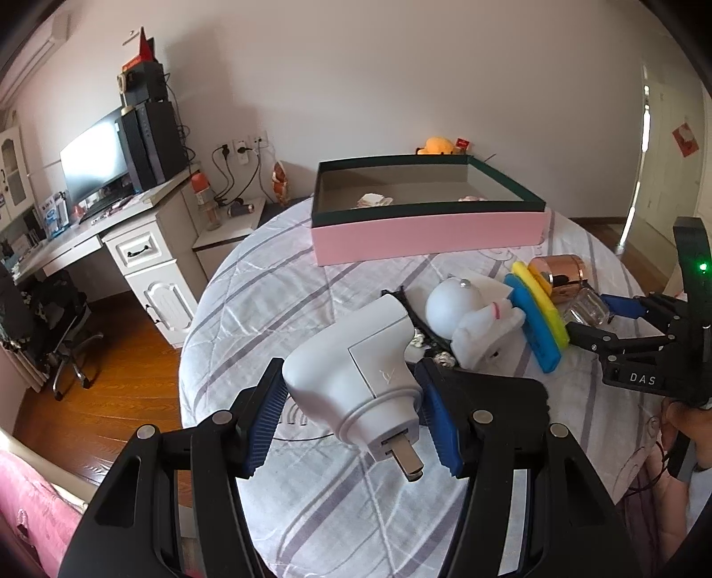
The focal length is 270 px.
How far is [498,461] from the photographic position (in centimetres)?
5.3

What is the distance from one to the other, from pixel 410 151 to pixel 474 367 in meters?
1.393

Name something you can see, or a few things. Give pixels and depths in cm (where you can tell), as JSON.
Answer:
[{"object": "white plug adapter", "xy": [356, 369], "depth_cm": 9.3}, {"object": "desk", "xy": [89, 231]}, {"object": "office chair", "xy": [54, 320]}]

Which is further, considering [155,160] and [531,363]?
[155,160]

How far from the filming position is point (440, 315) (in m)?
0.183

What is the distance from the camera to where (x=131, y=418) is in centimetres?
84.9

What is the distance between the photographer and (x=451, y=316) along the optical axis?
0.177 m

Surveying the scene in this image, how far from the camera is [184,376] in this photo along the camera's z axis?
199 mm

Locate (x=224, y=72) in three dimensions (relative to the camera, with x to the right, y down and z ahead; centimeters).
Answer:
(-58.6, -102.9, 86.7)

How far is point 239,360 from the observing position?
20.0cm

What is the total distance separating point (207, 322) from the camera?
23.7 cm

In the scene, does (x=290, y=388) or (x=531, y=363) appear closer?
(x=290, y=388)

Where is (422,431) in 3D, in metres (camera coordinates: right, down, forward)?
(0.043, 0.082, 0.145)

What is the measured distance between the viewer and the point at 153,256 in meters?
0.836

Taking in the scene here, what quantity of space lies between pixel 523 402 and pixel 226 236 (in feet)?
3.712

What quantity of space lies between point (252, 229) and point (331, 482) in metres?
1.066

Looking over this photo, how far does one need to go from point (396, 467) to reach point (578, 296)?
218mm

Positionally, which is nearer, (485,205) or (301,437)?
(301,437)
